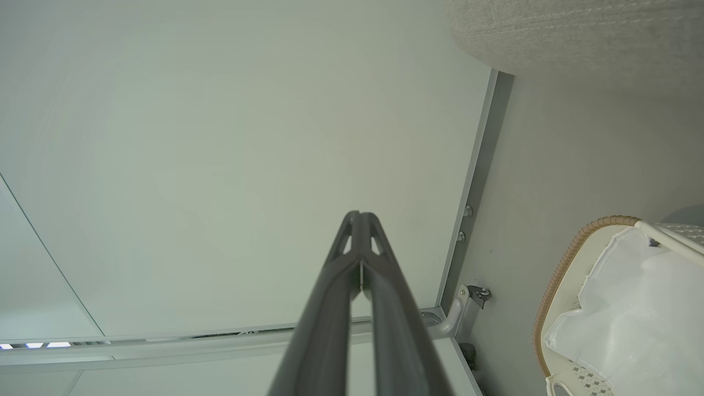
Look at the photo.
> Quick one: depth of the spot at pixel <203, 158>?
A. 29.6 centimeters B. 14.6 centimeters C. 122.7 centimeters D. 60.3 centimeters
D
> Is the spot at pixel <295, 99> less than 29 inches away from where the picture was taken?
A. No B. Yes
B
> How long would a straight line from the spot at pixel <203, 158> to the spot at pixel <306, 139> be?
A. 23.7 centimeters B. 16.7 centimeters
A
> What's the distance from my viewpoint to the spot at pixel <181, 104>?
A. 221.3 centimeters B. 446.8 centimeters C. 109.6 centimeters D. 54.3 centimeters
D
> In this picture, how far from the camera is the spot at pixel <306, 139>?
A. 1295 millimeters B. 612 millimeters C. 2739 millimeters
B
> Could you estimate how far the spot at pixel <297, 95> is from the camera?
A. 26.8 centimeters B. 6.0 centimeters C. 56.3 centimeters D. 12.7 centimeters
C
